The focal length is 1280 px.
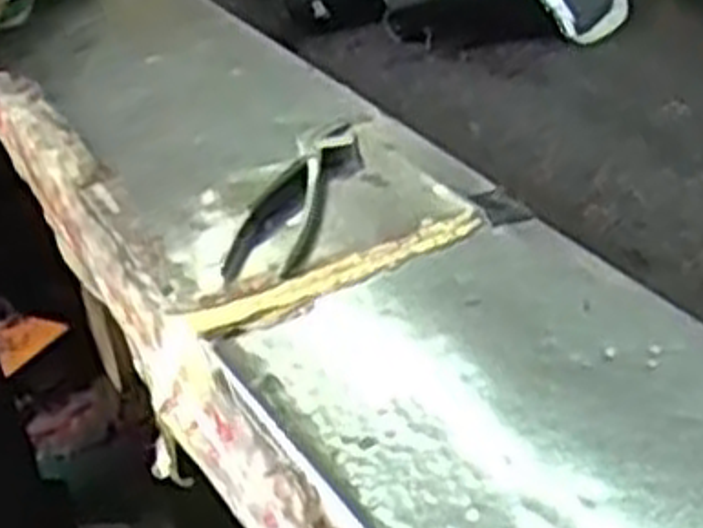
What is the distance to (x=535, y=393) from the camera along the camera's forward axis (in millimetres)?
637

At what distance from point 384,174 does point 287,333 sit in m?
0.198

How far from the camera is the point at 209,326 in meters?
0.736

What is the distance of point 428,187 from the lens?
87.4 centimetres

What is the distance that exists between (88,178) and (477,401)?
39.6cm

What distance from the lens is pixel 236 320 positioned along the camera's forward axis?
73.8 centimetres

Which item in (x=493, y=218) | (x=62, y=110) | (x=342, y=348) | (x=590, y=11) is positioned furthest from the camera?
(x=590, y=11)

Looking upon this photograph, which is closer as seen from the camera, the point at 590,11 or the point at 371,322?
the point at 371,322

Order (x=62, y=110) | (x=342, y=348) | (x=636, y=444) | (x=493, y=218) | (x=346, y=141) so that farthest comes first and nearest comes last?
(x=62, y=110)
(x=346, y=141)
(x=493, y=218)
(x=342, y=348)
(x=636, y=444)

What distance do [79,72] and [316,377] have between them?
1.827ft

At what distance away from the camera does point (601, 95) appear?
1.014 m

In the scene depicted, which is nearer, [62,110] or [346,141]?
[346,141]

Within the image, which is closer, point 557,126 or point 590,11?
point 557,126

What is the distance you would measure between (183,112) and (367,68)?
0.224 metres

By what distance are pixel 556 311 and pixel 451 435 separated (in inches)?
4.47

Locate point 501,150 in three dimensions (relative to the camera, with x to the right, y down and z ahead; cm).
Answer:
(11.2, -8.5, 95.5)

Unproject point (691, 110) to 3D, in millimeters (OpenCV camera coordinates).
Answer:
(267, -121, 995)

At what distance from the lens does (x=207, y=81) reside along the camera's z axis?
1014 mm

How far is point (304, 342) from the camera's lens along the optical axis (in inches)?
27.97

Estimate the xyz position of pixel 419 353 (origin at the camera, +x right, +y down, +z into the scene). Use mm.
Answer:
(36, 48, 682)

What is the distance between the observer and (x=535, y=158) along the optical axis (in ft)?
3.081

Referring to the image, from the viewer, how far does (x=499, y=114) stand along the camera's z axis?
1018mm

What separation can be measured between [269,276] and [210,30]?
16.66 inches
